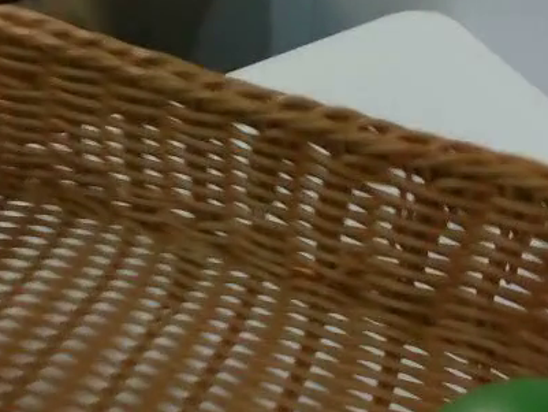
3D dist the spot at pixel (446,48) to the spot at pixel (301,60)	4.2 in
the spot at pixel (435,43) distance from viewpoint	25.1 in
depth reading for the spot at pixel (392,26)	25.8 in
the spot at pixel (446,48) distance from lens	24.9 in
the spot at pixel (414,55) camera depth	24.7 in
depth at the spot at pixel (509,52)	23.4 in
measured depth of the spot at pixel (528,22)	22.4 in
